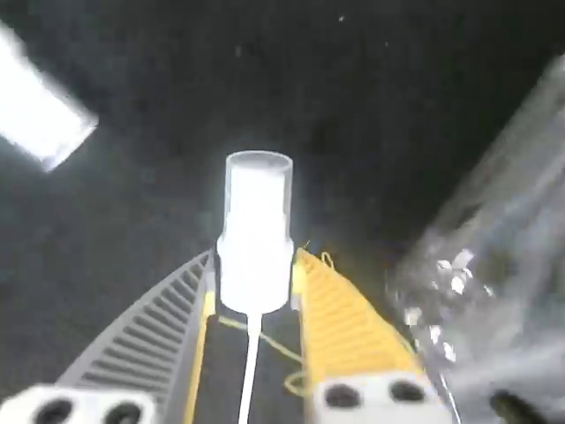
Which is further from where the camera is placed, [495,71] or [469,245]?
[469,245]

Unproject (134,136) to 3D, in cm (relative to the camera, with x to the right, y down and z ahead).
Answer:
(-4.1, -2.1, 12.0)

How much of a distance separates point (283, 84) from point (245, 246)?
0.048 m

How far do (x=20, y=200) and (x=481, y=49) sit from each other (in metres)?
0.145

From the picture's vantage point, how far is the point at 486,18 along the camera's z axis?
0.106 meters

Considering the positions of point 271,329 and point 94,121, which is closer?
point 94,121

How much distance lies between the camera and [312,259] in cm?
12.2

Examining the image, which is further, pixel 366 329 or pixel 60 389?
pixel 366 329

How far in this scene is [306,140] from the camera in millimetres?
122

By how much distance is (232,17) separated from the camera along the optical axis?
105 millimetres

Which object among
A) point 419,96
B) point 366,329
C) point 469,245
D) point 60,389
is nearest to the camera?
point 60,389

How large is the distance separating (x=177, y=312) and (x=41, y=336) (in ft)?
0.293

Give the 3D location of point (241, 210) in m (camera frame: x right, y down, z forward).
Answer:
(-0.009, 0.001, 0.119)

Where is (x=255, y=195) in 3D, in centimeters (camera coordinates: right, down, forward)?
(-0.5, -0.3, 11.6)

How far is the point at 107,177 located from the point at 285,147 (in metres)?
0.057

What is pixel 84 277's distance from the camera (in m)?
0.145

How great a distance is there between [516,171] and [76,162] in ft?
0.448

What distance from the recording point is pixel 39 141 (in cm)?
11.8

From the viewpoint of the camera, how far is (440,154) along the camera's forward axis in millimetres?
124

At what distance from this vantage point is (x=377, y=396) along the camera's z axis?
76 millimetres

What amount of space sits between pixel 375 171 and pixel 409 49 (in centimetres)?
3.6

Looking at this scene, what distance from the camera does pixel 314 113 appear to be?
0.118m

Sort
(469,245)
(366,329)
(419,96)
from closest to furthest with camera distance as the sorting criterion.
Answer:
(366,329), (419,96), (469,245)
